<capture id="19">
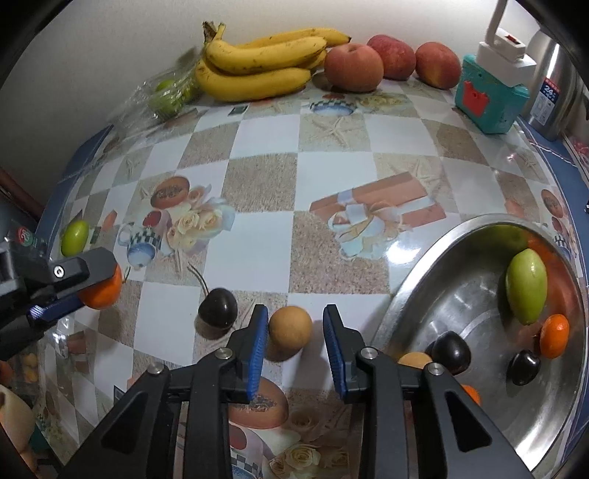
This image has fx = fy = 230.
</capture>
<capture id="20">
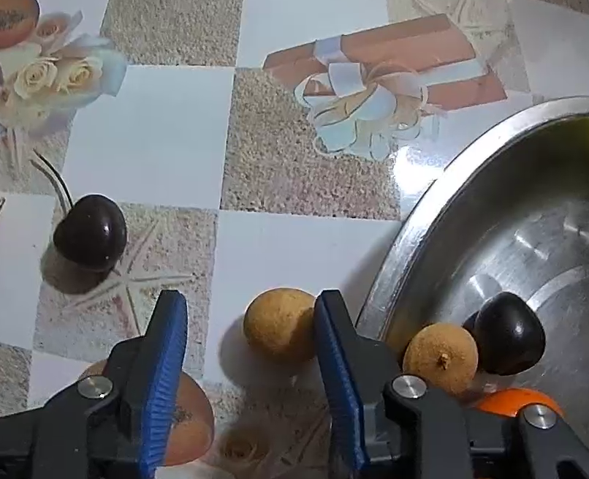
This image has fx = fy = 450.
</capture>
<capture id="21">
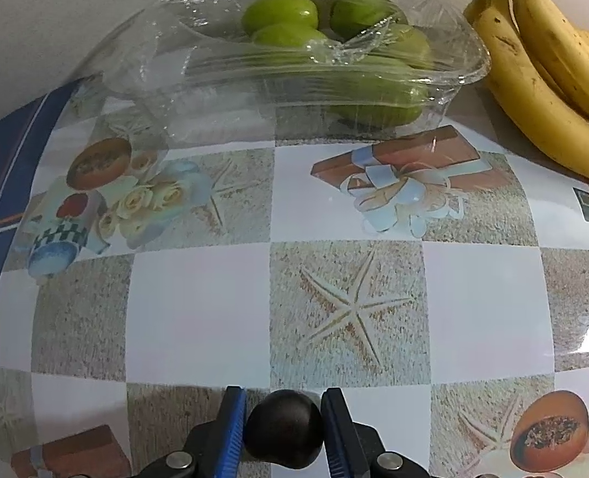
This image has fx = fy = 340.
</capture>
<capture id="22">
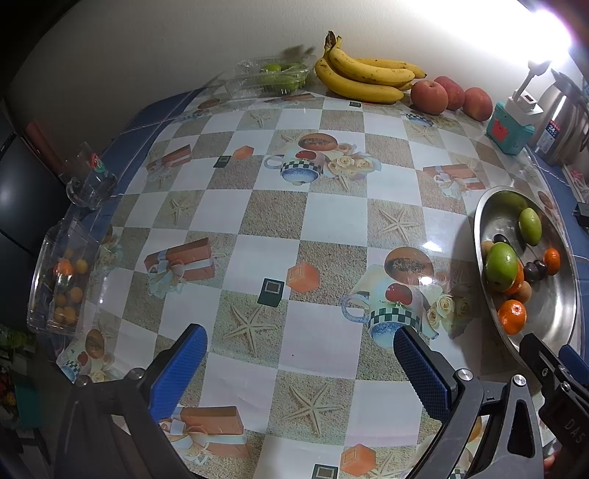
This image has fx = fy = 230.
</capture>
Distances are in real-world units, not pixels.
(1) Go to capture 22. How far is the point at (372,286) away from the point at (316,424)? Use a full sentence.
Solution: The distance of the point at (372,286) from the point at (316,424) is about 13.4 centimeters.
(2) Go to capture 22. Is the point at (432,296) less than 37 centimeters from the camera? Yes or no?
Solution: Yes
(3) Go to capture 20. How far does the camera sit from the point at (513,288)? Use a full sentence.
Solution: In camera coordinates, the point at (513,288) has a depth of 16.0 centimeters.
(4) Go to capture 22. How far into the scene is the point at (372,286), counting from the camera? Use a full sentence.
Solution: The distance between the lens and the point at (372,286) is 19.8 centimeters.
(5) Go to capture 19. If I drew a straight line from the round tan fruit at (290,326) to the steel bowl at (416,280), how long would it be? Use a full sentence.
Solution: Measured point to point, the round tan fruit at (290,326) and the steel bowl at (416,280) are 7.0 centimeters apart.
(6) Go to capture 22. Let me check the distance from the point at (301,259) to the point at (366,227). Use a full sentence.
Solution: The direct distance between the point at (301,259) and the point at (366,227) works out to 7.6 centimeters.
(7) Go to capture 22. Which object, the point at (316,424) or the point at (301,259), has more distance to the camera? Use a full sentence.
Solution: Between the point at (316,424) and the point at (301,259), the greater distance from the camera belongs to the point at (301,259).
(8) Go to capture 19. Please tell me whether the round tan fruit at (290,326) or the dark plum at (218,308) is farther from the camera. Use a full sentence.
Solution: Of the two, the round tan fruit at (290,326) and the dark plum at (218,308), the farther is the dark plum.
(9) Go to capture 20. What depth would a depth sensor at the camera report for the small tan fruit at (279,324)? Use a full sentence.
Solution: Relative to the camera, the small tan fruit at (279,324) sits at a depth of 13.2 centimeters.
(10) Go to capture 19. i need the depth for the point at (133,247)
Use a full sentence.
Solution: From the lens, the point at (133,247) is about 18.7 centimeters away.
